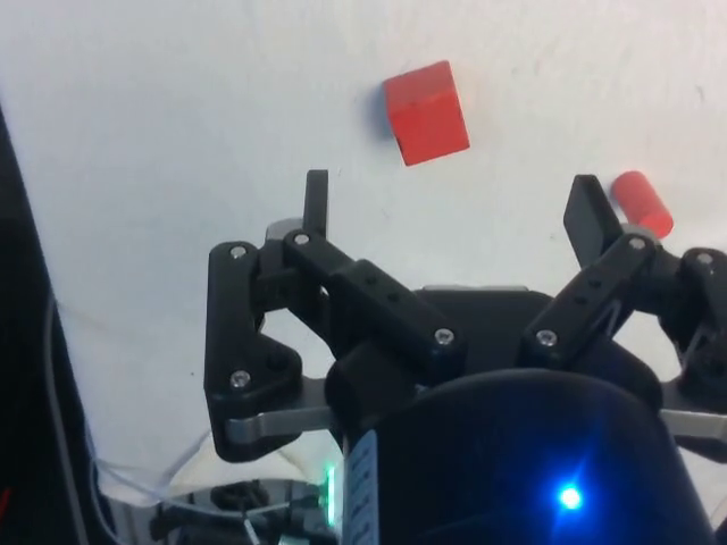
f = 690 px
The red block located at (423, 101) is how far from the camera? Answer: roughly 47.5cm
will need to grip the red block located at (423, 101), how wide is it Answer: roughly 4.8cm
